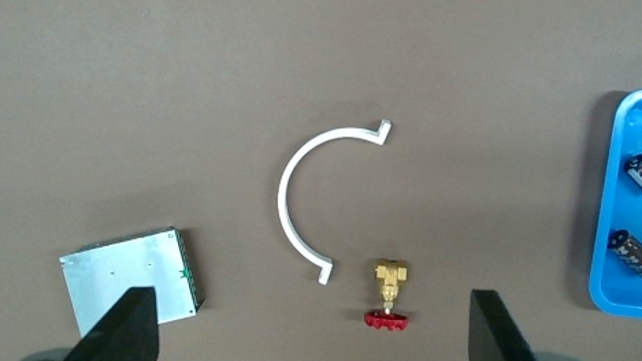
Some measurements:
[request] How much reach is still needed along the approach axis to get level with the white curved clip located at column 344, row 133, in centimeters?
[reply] Still 43.5 centimeters.
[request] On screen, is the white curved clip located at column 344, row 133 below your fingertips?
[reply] No.
